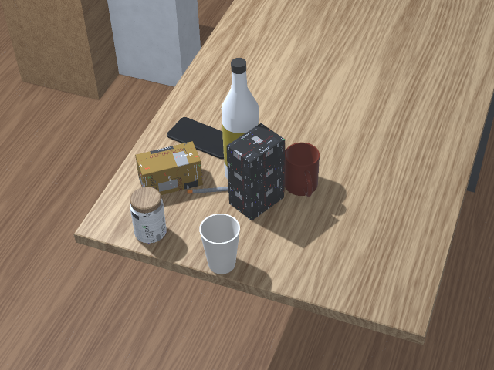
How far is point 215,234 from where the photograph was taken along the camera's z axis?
1.664 meters

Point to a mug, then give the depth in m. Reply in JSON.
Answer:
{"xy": [301, 175], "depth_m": 1.764}

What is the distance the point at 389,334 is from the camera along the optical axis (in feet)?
5.218

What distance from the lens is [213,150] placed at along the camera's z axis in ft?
6.229

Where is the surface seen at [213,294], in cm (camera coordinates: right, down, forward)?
(-10.2, 33.3, 259.0)

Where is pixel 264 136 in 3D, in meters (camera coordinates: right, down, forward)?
(0.034, -0.096, 1.689)

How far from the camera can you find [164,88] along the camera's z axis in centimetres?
328.1

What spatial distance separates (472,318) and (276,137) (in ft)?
3.715

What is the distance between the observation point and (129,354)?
2.444m

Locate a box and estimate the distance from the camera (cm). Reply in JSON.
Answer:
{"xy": [170, 168], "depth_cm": 177.0}

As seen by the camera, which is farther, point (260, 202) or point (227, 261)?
point (260, 202)

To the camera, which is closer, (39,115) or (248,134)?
(248,134)

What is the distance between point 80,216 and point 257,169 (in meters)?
1.293

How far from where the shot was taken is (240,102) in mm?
1687

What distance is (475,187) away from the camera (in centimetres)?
284.9

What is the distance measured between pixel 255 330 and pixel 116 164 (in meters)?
0.854

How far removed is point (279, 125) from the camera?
196.6cm

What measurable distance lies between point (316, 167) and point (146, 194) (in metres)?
0.362
